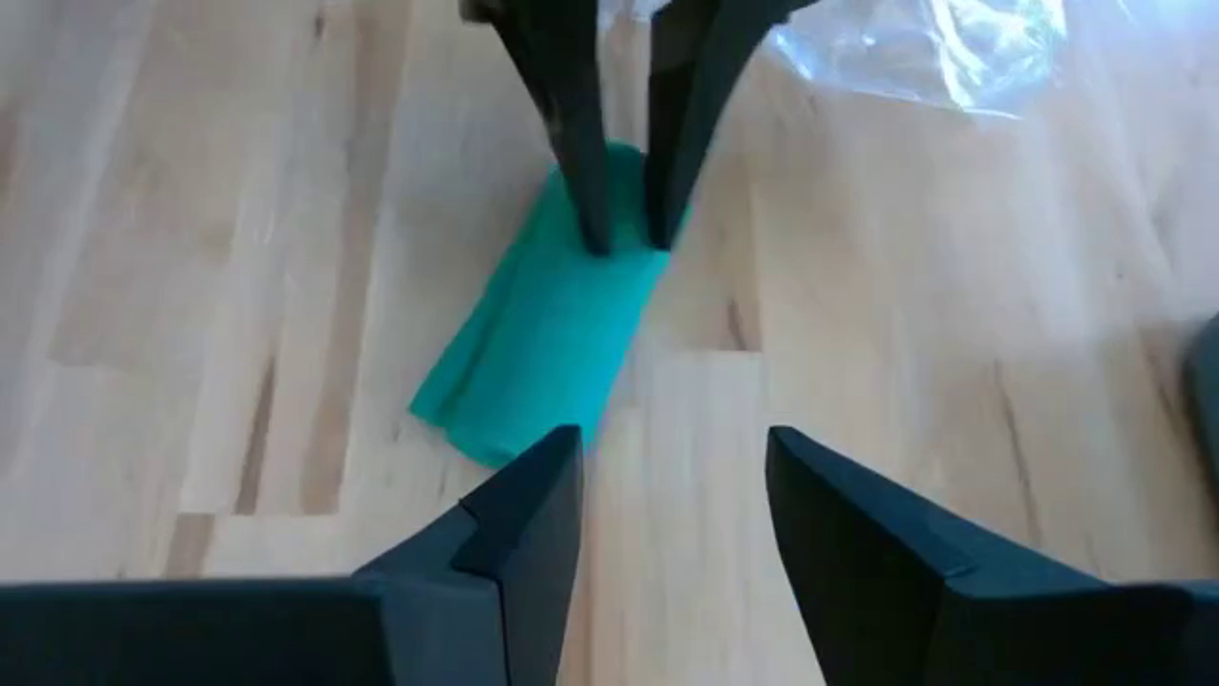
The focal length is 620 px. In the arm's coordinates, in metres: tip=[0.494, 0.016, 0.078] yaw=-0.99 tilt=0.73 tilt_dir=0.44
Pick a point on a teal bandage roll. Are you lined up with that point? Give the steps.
Teal bandage roll: pixel (522, 374)
Where the gripper would land if lowered straight down: (620, 501)
Error right in the picture: about -0.030 m
Error up in the picture: about 0.032 m
Picture right, in the arm's axes = (cos(yaw), sin(yaw)) = (cos(-0.99), sin(-0.99)) = (0.549, -0.836)
Picture up, in the arm's axes = (-sin(yaw), cos(yaw)) = (0.836, 0.549)
Move = error right * picture right + error up * picture up = -0.030 * (0.549, -0.836) + 0.032 * (0.836, 0.549) = (0.010, 0.043) m
New position = tip + move = (0.494, 0.016) + (0.010, 0.043) = (0.504, 0.059) m
Distance to move = sqrt(0.010^2 + 0.043^2) = 0.044 m
Lined up (within 0.02 m)? 0.044 >= 0.02, so no
